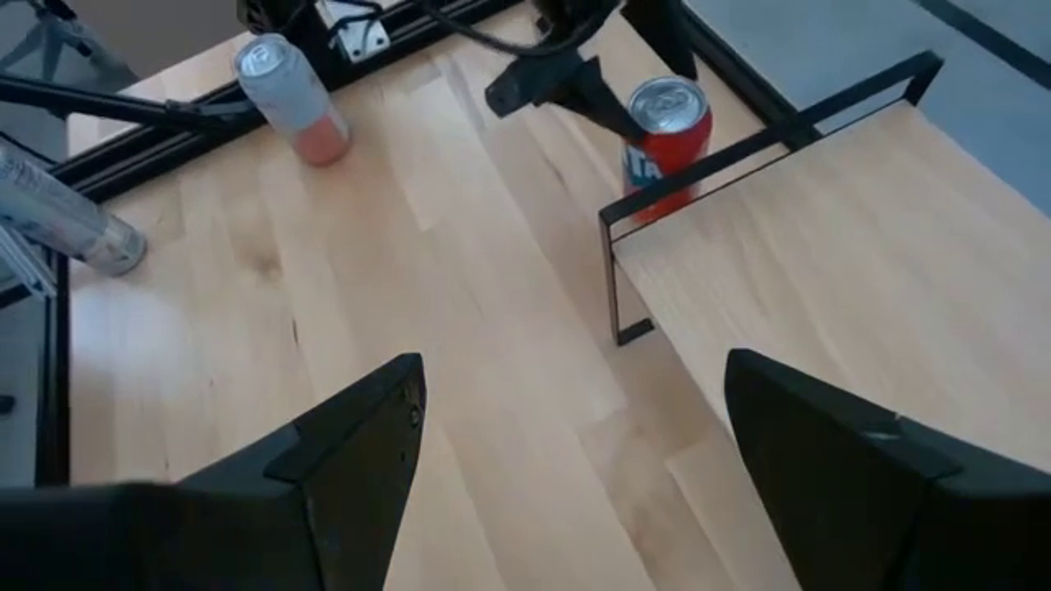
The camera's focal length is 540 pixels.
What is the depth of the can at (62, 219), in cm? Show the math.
Physical size ≈ 5.8 cm
Edge pixels: (47, 246), (78, 192)
Apparent size = √((78 - 47)² + (246 - 192)²) = 62 px
Depth = focal length × physical size / apparent size = 540 × 5.8 / 62 = 50.5 cm
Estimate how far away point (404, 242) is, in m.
0.516
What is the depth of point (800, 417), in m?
0.080
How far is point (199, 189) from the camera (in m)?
0.605
